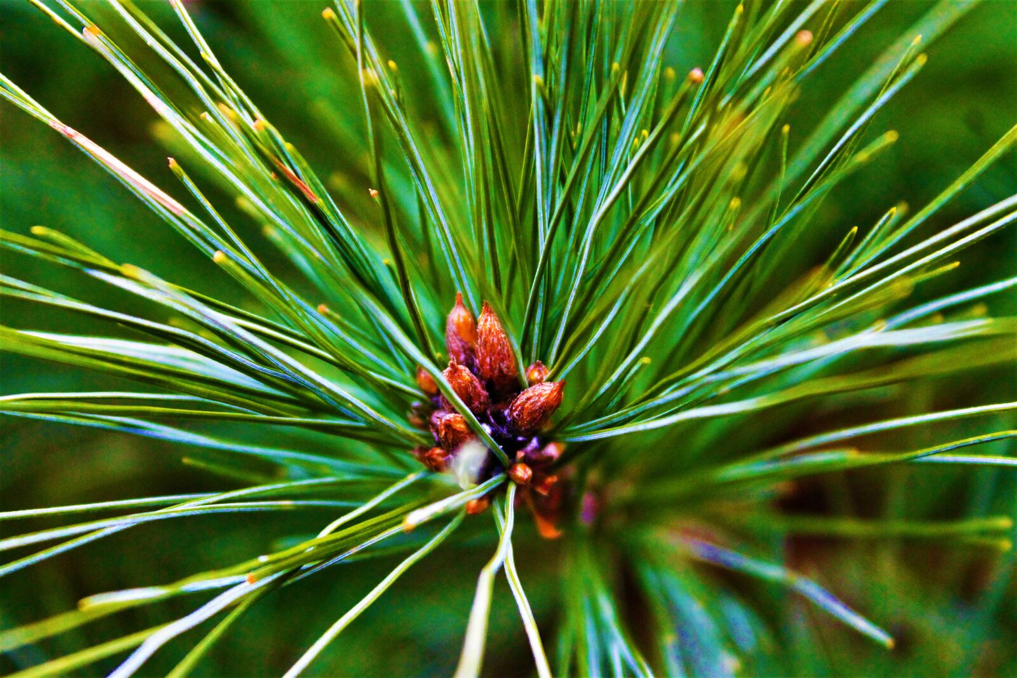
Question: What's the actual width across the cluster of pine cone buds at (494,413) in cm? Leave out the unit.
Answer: 1.8

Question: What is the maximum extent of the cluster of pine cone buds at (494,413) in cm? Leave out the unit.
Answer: 2.8

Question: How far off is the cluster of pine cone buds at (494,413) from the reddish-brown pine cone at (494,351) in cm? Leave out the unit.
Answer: 0.7

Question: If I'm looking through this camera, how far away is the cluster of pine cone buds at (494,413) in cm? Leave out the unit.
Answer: 9.8

